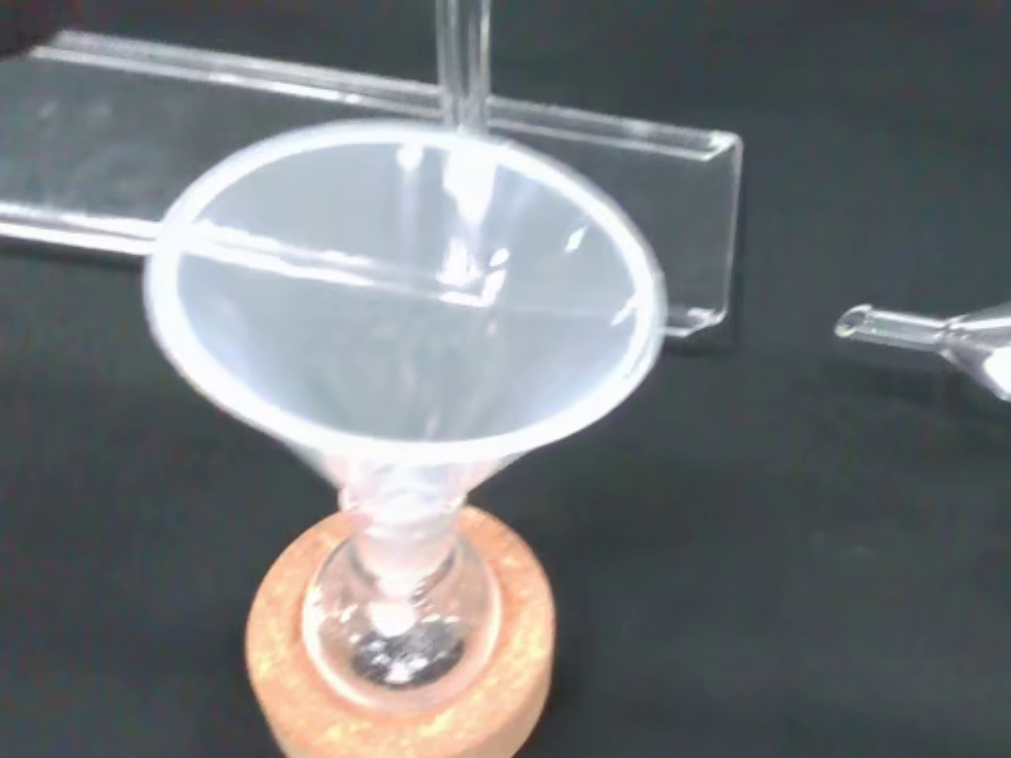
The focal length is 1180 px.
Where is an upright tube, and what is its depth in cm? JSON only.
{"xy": [463, 57], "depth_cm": 38.0}
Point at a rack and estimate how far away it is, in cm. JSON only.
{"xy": [137, 140], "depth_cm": 44.7}
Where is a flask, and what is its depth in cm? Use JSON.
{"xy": [399, 634], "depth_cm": 30.2}
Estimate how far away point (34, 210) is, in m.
0.42
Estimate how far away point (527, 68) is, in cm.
49.3
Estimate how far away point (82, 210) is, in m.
0.42
